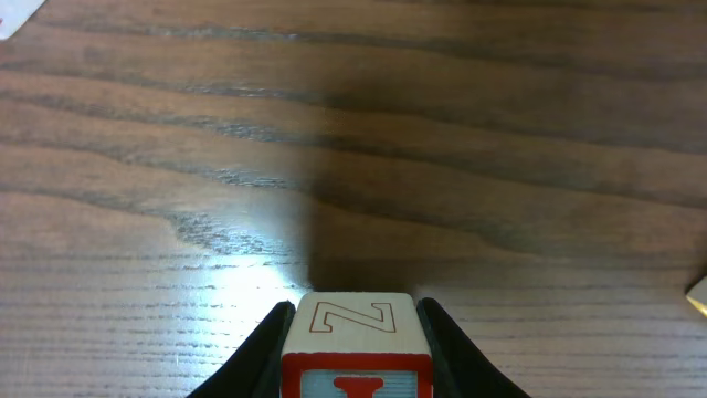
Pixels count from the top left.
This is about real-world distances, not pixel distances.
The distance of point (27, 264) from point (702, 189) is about 20 cm.
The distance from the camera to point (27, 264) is 11 cm.
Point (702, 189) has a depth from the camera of 10 cm.
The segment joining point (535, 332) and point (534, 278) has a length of 2 cm.
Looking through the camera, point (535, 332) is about 11 cm away.
